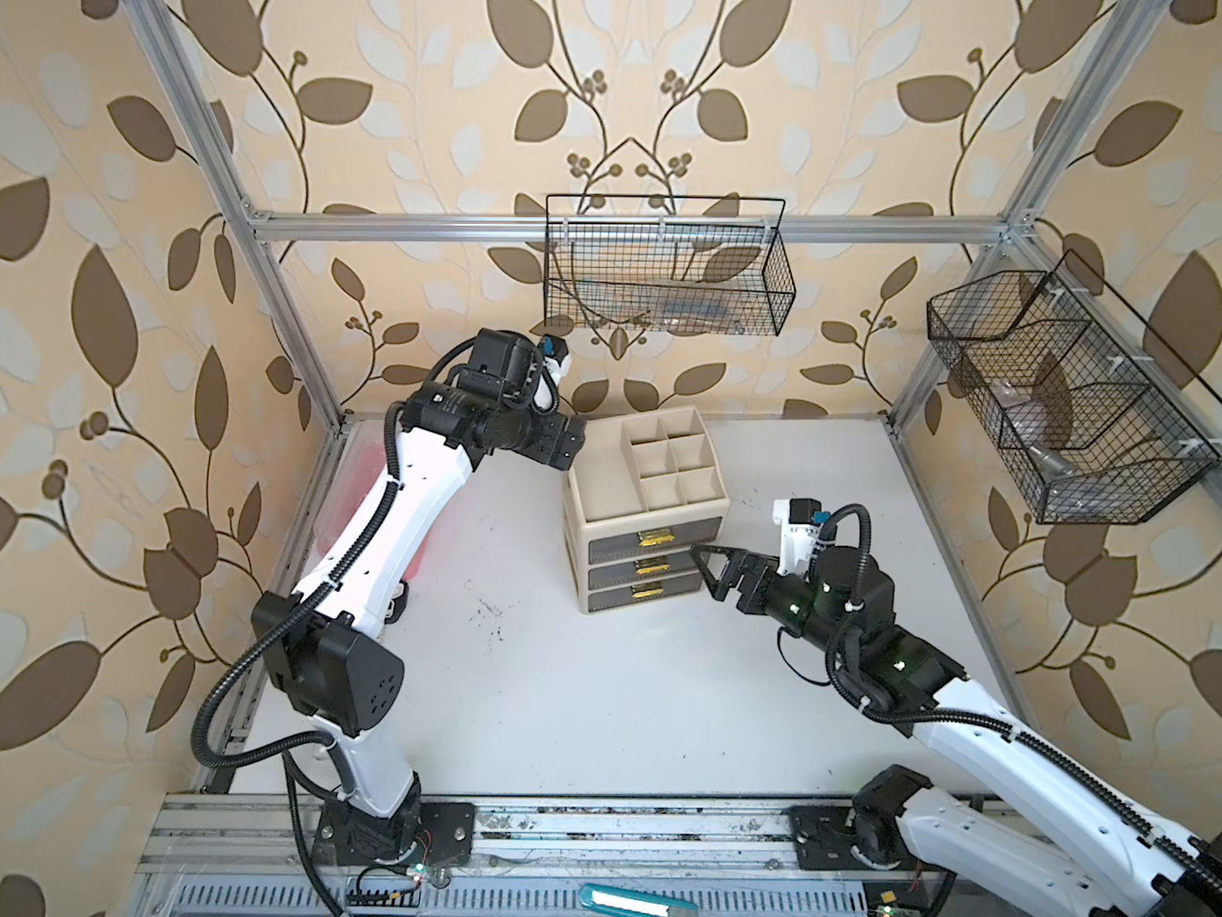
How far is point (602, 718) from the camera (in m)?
0.849
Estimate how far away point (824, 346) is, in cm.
113.4
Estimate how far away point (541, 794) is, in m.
0.787
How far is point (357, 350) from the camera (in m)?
1.141
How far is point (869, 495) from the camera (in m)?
1.106
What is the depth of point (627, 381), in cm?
120.6
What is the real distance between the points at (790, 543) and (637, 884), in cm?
45.2
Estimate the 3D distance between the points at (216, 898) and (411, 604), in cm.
42.8
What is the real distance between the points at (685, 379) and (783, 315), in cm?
34.4
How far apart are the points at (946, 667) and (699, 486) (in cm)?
35.7
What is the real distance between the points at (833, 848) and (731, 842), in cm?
12.4
